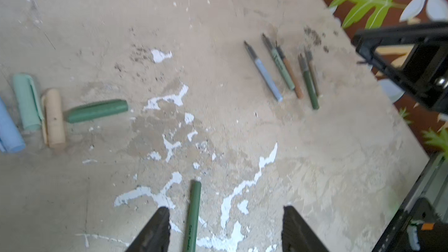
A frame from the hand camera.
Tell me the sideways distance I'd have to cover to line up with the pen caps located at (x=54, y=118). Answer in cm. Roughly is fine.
17 cm to the left, roughly.
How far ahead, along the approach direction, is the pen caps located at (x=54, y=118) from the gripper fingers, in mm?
Roughly 118 mm ahead of the tips.
